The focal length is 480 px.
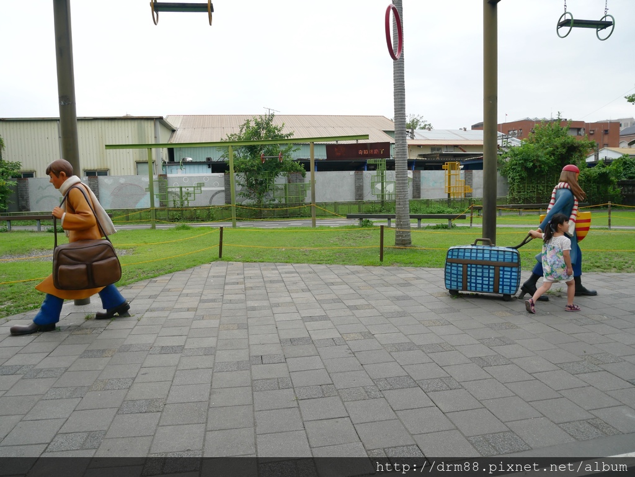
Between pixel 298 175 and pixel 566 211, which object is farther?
pixel 298 175

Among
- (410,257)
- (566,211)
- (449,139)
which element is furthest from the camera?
(449,139)

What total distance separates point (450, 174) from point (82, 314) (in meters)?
26.8

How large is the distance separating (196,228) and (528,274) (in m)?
14.5

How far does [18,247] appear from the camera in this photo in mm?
13367

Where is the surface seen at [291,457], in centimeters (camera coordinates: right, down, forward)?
(-16, 134, 294)

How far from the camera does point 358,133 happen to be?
40.1m

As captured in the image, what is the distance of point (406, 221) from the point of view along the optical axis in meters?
11.6

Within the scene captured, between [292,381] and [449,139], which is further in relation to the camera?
[449,139]

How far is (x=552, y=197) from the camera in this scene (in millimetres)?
6738

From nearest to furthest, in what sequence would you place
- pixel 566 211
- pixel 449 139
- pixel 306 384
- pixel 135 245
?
pixel 306 384, pixel 566 211, pixel 135 245, pixel 449 139

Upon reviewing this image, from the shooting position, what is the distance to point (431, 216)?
707 inches

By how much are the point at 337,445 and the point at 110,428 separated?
156 centimetres

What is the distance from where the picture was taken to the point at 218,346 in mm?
4957

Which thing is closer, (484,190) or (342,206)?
(484,190)

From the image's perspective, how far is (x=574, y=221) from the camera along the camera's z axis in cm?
655

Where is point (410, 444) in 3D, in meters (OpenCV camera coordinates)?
(0.59, 1.32, 3.07)

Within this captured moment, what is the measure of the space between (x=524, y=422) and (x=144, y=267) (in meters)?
8.02

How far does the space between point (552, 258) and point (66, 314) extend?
625 centimetres

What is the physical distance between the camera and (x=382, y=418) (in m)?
3.41

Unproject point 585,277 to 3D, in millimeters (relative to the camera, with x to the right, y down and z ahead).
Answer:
(4514, 659, 8102)

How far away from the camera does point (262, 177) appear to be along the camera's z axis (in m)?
26.8

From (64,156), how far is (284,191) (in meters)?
21.5
